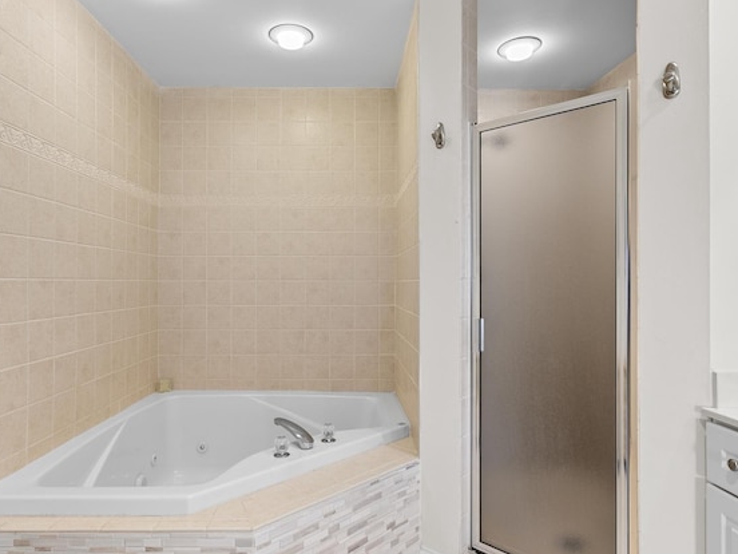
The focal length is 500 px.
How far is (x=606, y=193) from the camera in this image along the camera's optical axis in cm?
160

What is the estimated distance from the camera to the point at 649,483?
4.77ft

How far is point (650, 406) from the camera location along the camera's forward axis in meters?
1.46

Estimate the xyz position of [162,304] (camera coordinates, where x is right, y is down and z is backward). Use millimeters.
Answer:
(-1244, 165, -2983)

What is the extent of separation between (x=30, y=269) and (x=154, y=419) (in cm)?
118

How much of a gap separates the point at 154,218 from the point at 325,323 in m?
1.19

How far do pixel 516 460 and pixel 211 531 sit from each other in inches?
42.0

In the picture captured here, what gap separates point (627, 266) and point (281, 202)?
79.3 inches

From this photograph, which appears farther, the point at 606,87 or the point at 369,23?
the point at 606,87

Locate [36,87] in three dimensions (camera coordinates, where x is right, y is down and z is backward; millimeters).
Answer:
(-1220, -695, -1817)

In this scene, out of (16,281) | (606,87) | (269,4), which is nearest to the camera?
(16,281)

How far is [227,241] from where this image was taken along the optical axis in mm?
2999

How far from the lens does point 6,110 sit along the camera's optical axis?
5.43ft

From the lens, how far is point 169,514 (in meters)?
1.49

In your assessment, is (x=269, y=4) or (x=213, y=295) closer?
(x=269, y=4)

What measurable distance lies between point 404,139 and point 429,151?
0.62 metres

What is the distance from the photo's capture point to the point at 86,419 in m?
2.16

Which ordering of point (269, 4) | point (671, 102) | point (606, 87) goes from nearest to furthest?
point (671, 102)
point (269, 4)
point (606, 87)

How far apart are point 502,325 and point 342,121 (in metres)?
1.74

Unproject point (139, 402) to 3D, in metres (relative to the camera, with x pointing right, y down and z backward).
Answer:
(-1.25, 0.68, -2.71)

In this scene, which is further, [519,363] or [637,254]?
[519,363]

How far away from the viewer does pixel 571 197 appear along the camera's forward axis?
5.51ft

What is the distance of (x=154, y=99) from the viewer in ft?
9.61
